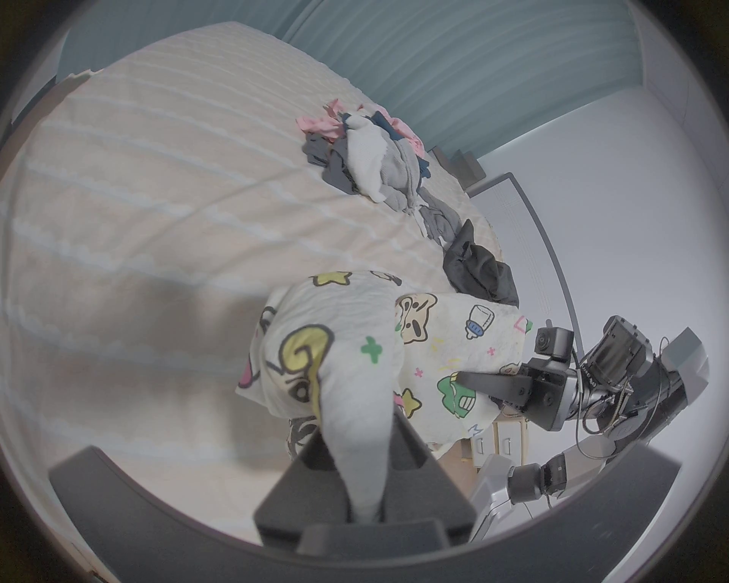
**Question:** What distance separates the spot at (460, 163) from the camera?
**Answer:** In this image, the depth of the spot at (460, 163) is roughly 1.483 m.

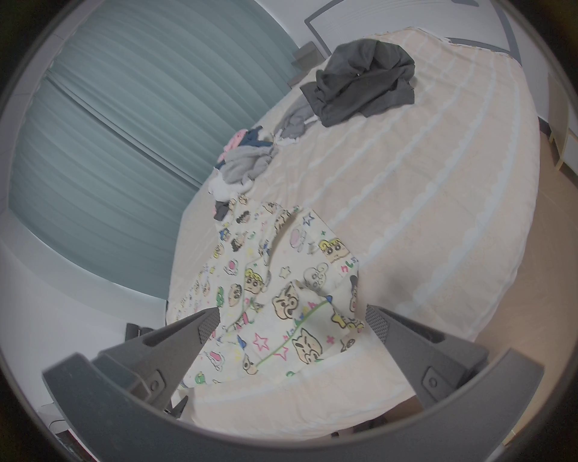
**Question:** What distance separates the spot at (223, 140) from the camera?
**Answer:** In this image, the depth of the spot at (223, 140) is roughly 1.251 m.

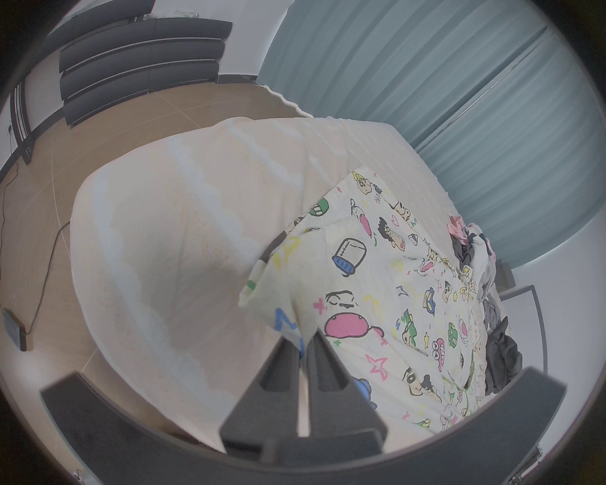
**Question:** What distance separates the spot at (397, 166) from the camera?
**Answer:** In this image, the depth of the spot at (397, 166) is roughly 0.437 m.

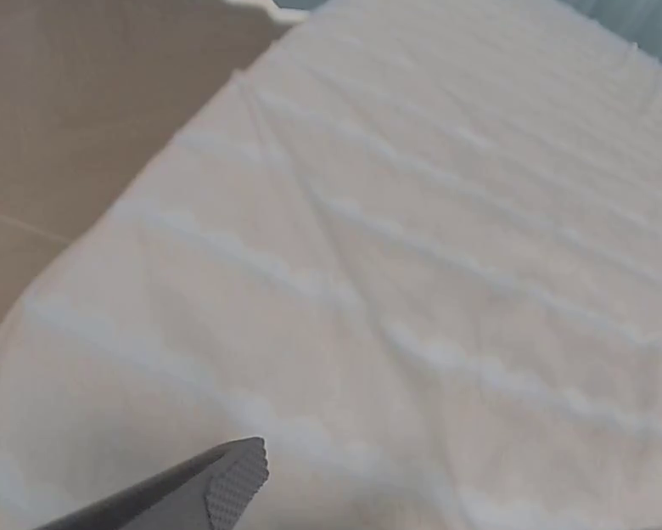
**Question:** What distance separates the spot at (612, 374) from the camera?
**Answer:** In this image, the depth of the spot at (612, 374) is roughly 0.248 m.

